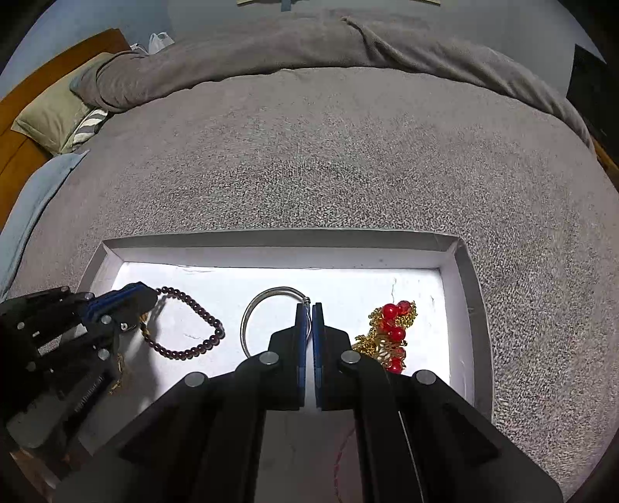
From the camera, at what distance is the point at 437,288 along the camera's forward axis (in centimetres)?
13.2

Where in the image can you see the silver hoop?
[267, 294]

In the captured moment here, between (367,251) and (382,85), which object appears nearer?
(367,251)

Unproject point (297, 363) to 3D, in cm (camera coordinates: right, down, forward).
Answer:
(-0.3, 3.9, 7.9)

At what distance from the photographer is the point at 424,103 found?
0.28 m

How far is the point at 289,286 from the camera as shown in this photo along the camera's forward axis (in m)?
0.15

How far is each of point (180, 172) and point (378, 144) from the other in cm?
23.4

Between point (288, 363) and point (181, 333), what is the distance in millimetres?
104

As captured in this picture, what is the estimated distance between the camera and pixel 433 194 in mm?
179

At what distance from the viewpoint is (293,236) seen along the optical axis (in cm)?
13.4

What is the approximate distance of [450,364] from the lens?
106 millimetres

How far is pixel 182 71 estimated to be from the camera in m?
0.46

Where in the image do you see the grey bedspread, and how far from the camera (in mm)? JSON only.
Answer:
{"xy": [329, 155], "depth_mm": 223}

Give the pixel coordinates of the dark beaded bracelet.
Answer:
[186,341]

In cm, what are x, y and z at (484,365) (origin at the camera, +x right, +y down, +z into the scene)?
(8.1, 5.1, 7.7)

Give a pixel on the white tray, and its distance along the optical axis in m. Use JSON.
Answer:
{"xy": [470, 279], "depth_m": 0.101}

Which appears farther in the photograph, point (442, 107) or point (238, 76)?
point (238, 76)

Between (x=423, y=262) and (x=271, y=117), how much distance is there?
27.8 cm

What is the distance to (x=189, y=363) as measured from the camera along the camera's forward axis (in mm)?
131

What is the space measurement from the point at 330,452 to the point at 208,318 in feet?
0.37

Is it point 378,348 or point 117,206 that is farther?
point 117,206
